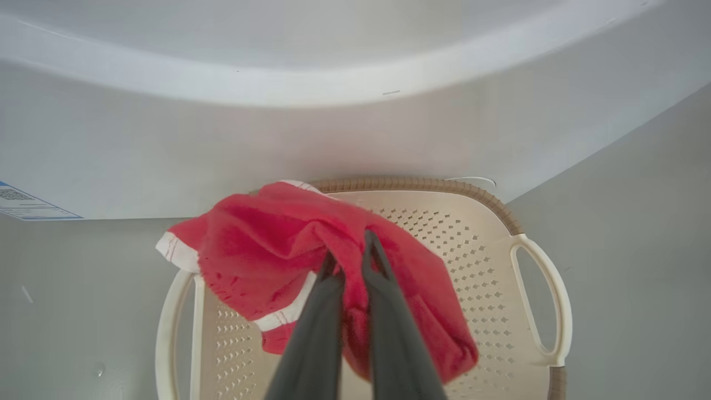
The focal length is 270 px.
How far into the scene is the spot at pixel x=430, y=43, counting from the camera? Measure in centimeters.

15.1 centimeters

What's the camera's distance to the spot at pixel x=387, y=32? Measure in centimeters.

15.0 centimeters

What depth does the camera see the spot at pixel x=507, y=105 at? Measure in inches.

7.9 inches

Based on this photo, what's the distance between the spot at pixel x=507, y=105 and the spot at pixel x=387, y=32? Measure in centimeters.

11.2 centimeters

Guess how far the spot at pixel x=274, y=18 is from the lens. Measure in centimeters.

13.8 centimeters

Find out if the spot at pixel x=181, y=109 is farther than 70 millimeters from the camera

Yes

